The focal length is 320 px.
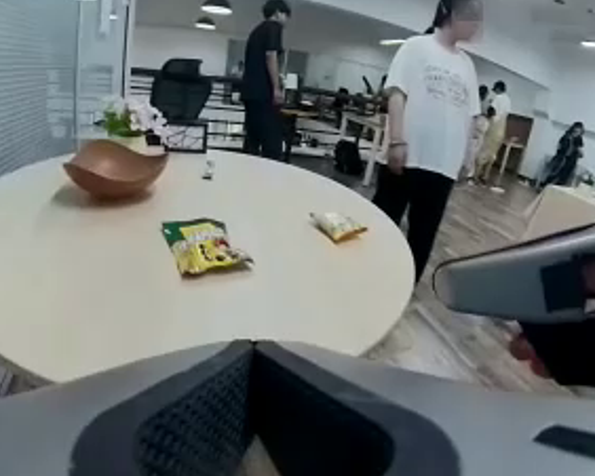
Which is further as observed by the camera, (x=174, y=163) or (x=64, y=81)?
(x=64, y=81)

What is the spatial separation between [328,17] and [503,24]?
2925 mm

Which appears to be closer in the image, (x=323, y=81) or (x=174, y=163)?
(x=174, y=163)

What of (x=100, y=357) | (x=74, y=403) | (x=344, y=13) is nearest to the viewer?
(x=74, y=403)

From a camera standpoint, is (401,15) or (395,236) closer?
(395,236)

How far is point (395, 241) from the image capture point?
2.180 ft

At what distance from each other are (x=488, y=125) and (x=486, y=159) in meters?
0.52

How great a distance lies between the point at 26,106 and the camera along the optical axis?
84.5 centimetres

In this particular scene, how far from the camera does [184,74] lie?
1861mm

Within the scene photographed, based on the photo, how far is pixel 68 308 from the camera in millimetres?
320

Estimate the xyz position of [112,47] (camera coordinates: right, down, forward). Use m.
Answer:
(-1.531, -1.594, 2.095)

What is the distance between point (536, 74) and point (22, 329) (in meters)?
7.19

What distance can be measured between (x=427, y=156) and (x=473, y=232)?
1.79 metres

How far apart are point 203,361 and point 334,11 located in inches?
178.43

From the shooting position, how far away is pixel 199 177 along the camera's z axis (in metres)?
0.79

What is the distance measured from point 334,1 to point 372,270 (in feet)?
13.36

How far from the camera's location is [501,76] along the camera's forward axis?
15.459 ft

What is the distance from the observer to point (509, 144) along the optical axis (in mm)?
5028

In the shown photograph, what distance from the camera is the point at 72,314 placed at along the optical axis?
0.31 metres

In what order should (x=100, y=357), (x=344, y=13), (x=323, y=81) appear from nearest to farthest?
(x=100, y=357), (x=344, y=13), (x=323, y=81)

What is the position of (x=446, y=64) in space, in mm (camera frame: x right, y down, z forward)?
(726, -792, 1324)

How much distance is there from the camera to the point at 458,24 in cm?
127.2

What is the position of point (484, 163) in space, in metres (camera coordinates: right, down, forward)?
(2.963, -1.096, 4.671)
